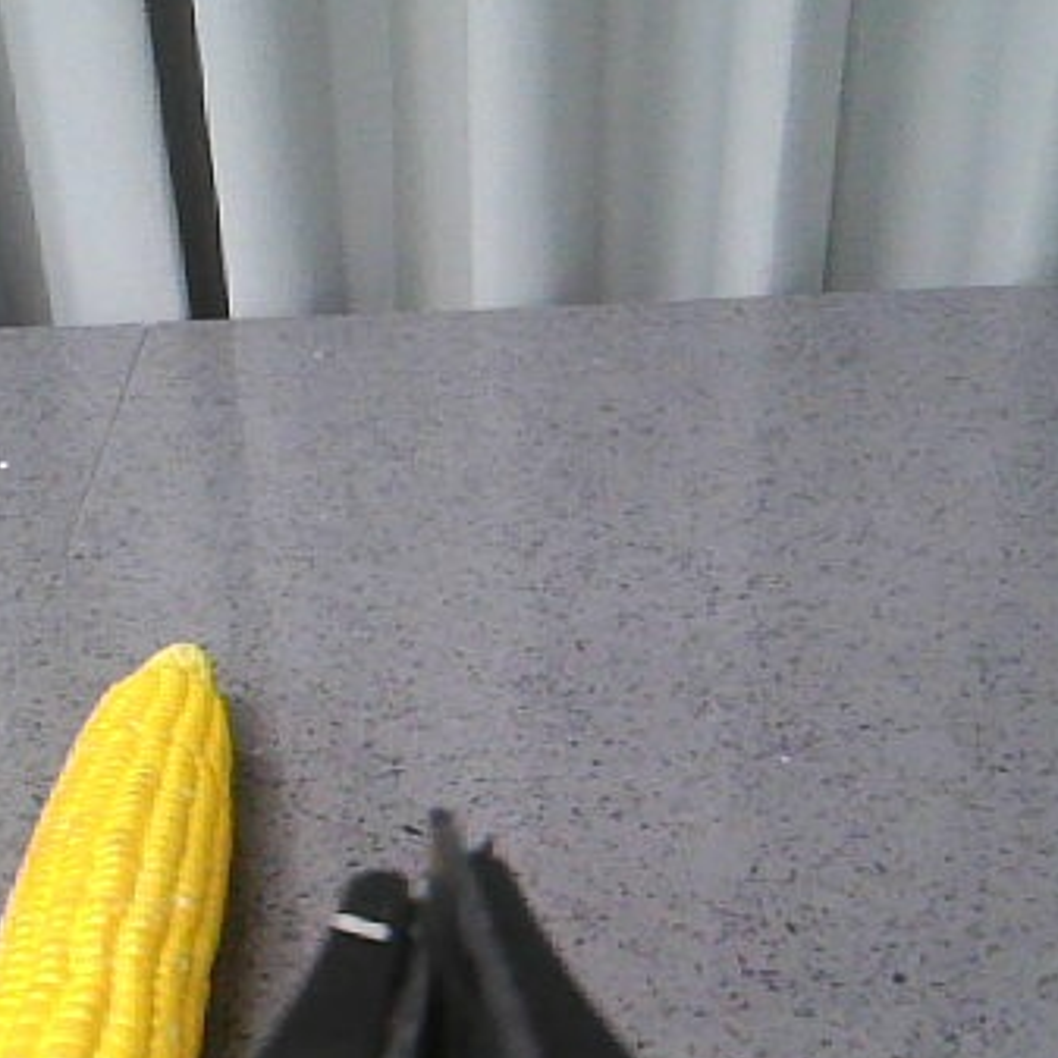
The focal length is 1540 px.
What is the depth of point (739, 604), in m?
0.493
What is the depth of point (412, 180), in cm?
70.5
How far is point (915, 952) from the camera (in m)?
0.366
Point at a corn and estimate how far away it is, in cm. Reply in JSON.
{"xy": [80, 1043], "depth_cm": 29.2}
